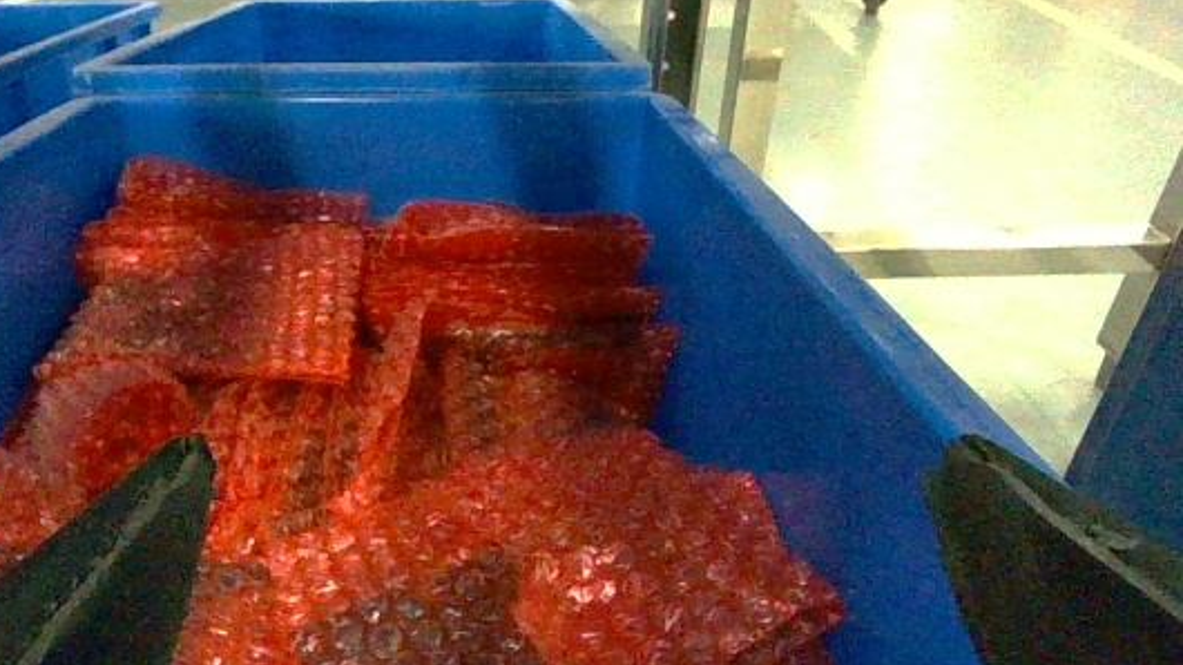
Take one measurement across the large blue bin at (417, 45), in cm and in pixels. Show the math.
Physical size ≈ 35.1 cm
Edges: (130, 45), (626, 45)
Apparent size = 626 − 130 = 496 px
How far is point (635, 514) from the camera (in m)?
0.266
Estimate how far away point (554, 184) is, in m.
0.539
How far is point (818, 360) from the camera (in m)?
0.266
